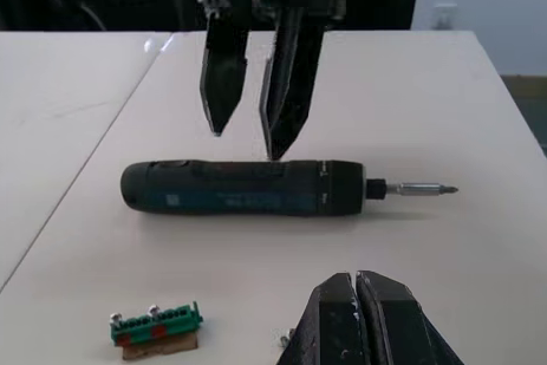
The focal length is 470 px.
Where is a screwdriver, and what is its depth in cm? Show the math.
Pixel: (248, 187)
Opposite edges: (122, 188), (456, 188)
Apparent span = 456 - 122 = 334 px
True span ≈ 24.3 cm
Distance from the camera = focal length · true span / apparent span = 470 · 24.3 / 334 = 34.2 cm
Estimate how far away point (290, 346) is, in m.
0.074
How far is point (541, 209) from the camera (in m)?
0.327
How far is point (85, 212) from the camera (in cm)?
35.6
